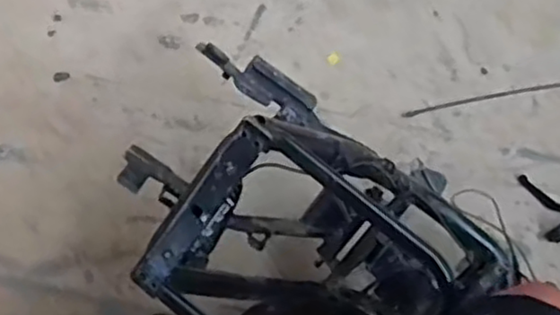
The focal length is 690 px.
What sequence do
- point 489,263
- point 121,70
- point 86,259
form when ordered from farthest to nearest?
point 121,70, point 86,259, point 489,263

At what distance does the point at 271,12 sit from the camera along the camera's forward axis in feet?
4.530

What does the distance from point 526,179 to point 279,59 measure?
504 mm

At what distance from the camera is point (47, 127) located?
123.3 cm

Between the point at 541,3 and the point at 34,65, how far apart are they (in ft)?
3.370

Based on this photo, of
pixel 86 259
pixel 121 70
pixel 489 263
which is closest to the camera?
pixel 489 263

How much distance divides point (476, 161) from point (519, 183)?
0.083 meters

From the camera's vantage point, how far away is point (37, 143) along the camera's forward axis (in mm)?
1225

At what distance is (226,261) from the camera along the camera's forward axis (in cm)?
113.0

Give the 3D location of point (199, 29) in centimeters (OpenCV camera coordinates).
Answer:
(-16.0, -25.3, 134.8)

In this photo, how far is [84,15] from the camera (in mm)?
1306

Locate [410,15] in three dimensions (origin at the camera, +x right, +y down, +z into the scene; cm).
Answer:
(26.0, -28.5, 139.7)

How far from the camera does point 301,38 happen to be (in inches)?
53.80

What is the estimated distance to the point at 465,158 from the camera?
4.155ft

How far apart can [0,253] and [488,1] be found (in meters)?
1.053

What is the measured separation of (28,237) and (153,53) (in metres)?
0.425

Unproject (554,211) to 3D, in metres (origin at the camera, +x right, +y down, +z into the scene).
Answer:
(0.474, 0.093, 1.221)

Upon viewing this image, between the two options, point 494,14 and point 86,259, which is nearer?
point 86,259

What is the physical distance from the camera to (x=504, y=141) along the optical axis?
1.287 meters

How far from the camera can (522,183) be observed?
1251 millimetres

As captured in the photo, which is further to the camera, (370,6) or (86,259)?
(370,6)

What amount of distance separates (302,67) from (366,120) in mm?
165
